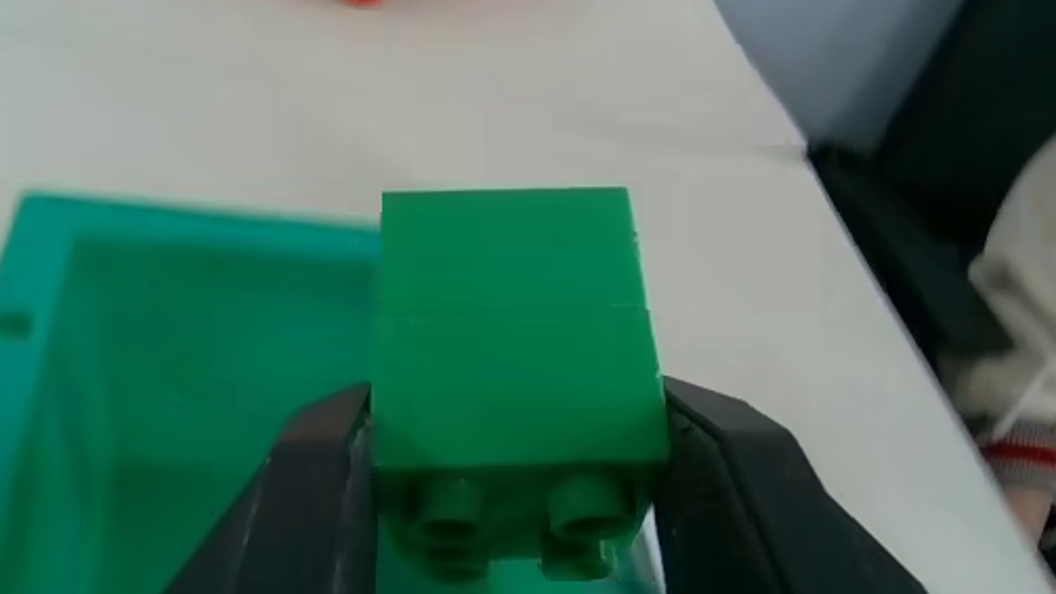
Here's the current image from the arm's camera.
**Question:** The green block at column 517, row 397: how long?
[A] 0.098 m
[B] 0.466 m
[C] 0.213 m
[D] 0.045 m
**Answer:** D

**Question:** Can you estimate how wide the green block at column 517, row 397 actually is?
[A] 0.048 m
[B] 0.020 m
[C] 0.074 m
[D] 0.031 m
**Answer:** D

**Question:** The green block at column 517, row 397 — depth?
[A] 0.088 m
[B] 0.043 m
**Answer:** A

